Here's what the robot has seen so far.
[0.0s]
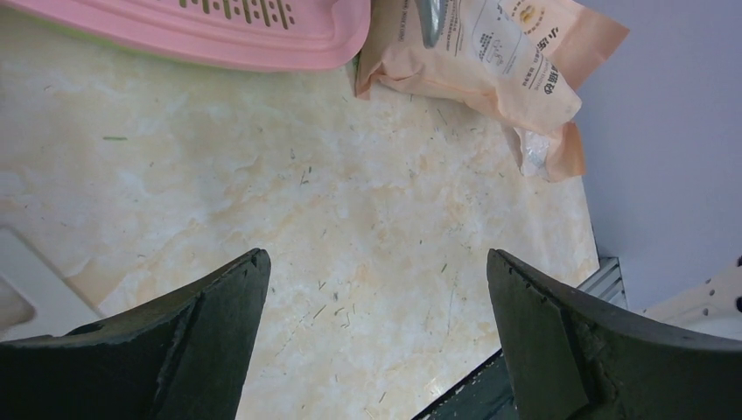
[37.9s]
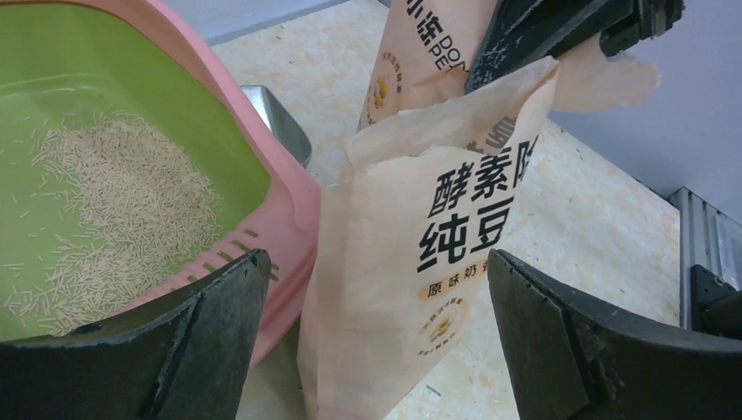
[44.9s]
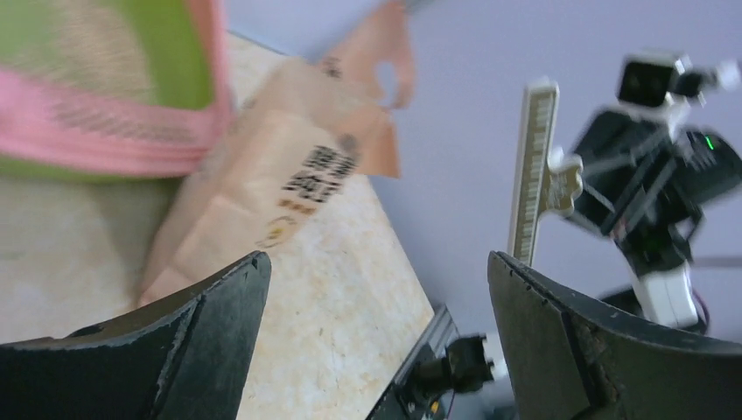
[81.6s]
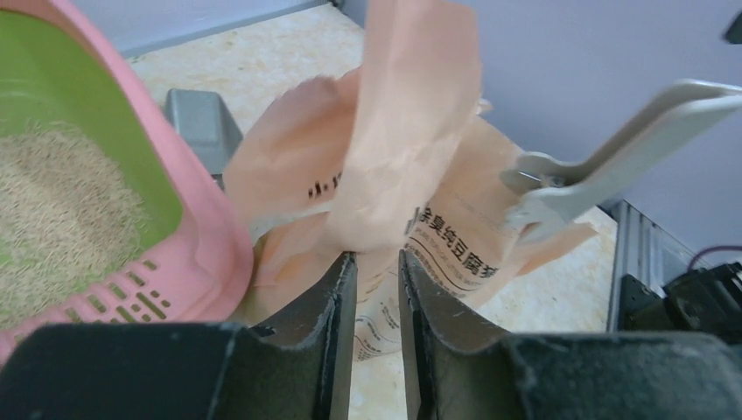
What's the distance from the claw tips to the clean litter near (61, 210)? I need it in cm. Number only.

32.3

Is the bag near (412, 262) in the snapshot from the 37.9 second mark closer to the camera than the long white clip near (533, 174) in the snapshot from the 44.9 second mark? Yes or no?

Yes

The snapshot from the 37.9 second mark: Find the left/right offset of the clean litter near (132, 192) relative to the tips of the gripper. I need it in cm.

21.6 left

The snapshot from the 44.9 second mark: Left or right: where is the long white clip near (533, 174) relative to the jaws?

right

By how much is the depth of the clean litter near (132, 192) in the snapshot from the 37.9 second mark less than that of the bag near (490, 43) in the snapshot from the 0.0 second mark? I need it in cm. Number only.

7.4

